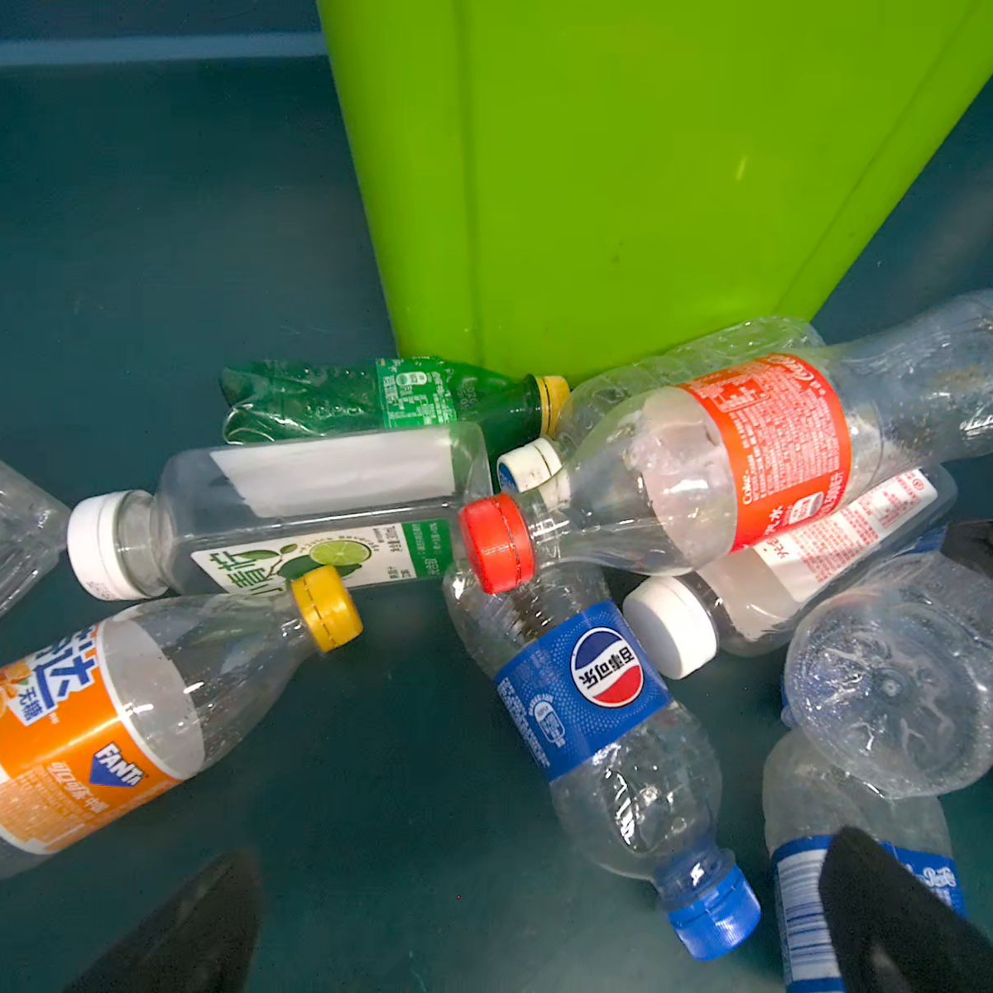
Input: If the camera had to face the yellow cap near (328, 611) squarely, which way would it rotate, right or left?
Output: left
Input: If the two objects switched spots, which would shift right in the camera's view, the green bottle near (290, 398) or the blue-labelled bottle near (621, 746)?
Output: the green bottle
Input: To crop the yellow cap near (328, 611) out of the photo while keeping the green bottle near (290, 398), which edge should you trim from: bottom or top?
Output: bottom
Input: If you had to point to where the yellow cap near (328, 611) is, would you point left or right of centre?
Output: left
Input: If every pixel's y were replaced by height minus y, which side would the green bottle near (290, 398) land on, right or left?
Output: left
